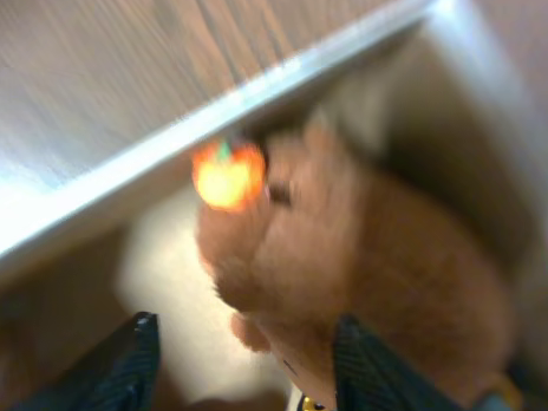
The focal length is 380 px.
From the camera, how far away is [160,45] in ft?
0.593

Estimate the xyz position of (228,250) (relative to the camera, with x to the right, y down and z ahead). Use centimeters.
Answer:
(-1.4, 1.4, 11.9)

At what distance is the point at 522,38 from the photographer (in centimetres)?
22.5

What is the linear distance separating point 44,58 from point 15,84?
0.058 feet

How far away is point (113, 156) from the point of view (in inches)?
6.88

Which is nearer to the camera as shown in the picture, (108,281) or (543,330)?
(108,281)

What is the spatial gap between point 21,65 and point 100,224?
0.272 feet

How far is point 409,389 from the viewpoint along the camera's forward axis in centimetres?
6.4

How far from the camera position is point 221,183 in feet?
0.385

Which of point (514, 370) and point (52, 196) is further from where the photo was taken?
point (514, 370)

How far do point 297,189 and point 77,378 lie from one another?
0.077m

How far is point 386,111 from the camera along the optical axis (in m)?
0.205

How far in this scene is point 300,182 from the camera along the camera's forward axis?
11.9 centimetres

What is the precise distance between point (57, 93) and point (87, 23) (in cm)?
3.7

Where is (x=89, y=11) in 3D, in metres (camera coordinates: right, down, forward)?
(-0.088, -0.093, 0.174)

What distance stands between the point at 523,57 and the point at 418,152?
0.280 feet

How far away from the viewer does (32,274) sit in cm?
16.2

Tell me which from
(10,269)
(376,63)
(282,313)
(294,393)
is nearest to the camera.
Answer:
(282,313)

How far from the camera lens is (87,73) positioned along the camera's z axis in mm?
173

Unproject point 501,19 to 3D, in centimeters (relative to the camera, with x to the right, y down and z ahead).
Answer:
(12.6, -10.4, 22.2)

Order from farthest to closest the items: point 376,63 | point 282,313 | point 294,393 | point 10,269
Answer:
point 376,63 > point 294,393 > point 10,269 > point 282,313

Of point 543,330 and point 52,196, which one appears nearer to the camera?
point 52,196

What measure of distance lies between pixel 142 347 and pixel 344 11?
7.49 inches
